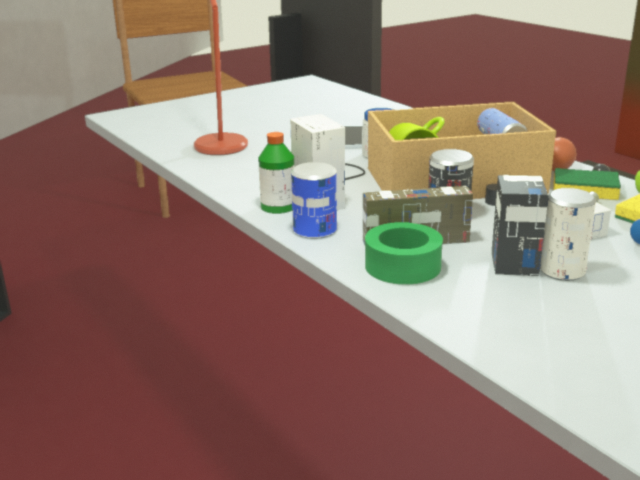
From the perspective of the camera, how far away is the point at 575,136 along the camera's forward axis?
3.946 m

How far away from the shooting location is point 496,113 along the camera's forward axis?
149.6 cm

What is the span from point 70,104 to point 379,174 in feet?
11.695

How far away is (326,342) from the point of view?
225.0cm

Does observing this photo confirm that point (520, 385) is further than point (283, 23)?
No

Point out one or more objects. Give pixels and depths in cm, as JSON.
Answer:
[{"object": "bottle", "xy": [275, 175], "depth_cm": 134.9}, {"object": "sponge", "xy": [589, 182], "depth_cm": 141.2}]

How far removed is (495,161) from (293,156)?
0.364 metres

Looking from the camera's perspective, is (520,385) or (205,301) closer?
(520,385)

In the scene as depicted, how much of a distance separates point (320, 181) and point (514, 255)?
1.056ft

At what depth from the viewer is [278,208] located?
4.514ft

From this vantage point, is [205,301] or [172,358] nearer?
[172,358]

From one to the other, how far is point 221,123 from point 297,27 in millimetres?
2128

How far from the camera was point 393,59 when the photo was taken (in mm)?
5656

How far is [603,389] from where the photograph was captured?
0.897 meters

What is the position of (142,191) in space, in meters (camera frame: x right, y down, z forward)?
(-0.766, -0.209, 3.362)

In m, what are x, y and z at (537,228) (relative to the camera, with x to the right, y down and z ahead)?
(0.312, -0.017, 1.118)

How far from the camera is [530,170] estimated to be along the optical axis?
55.87 inches

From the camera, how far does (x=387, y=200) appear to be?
3.969ft
